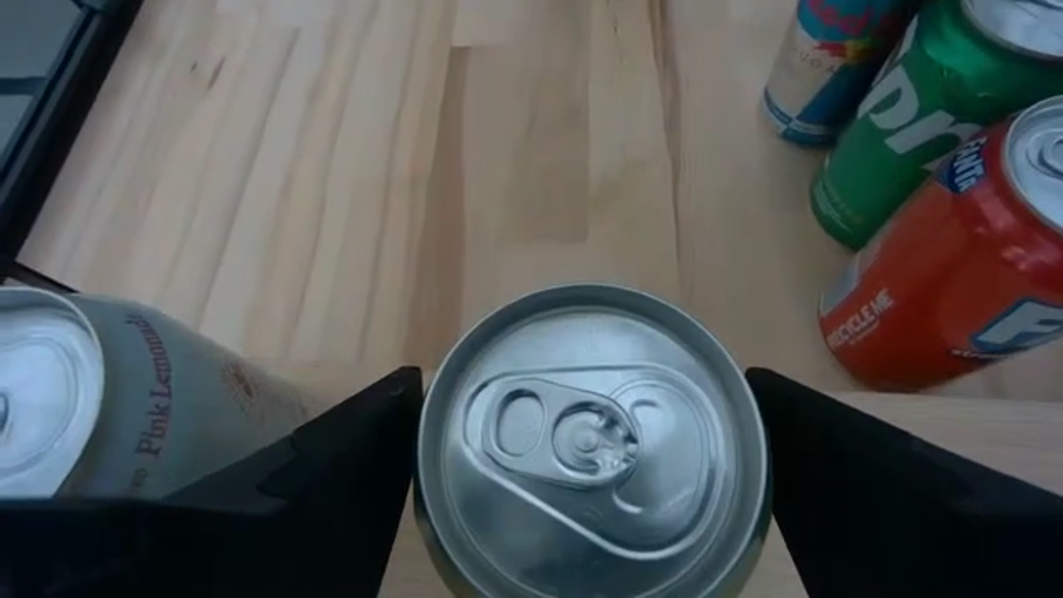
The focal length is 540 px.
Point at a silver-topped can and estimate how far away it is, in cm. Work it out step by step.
Position in the image: (592, 449)
Edge pixels: (419, 441), (764, 441)
Size in pixels = 764 − 419 = 345 px
Physical size ≈ 5.6 cm
Depth = focal length × physical size / size in pixels = 540 × 5.6 / 345 = 8.8 cm
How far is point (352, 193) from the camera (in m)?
0.315
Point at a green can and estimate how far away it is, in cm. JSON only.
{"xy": [972, 67], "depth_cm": 17.4}
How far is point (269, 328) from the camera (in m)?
0.285
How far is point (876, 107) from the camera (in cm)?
21.3
